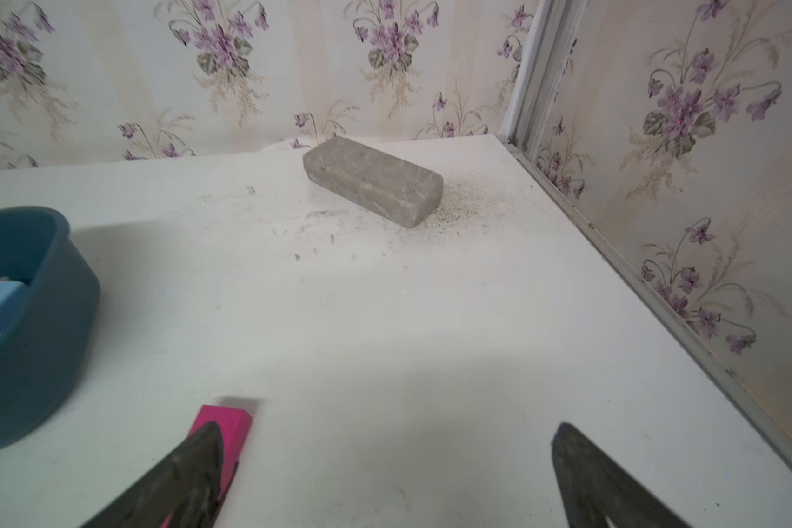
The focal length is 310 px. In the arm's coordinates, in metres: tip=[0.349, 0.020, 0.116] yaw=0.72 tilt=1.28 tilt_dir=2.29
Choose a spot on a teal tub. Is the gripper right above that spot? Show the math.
Teal tub: pixel (37, 373)
Where the gripper would land: (387, 520)
Gap right in the image ≈ -0.210 m
Gap up in the image ≈ 0.056 m
Image right, in the arm's axes = (cos(yaw), sin(yaw)) = (cos(0.72), sin(0.72)) = (0.752, 0.659)
Image up, in the arm's axes = (-sin(yaw), cos(yaw)) = (-0.659, 0.752)
Move = gap right × image right + gap up × image up = -0.210 × (0.752, 0.659) + 0.056 × (-0.659, 0.752) = (-0.195, -0.096) m
New position = tip + move = (0.349, 0.020) + (-0.195, -0.096) = (0.154, -0.076) m
Distance to move = √((-0.195)² + (-0.096)²) = 0.217 m
Lined up (within 0.02 m)? 0.217 ≥ 0.02, so no
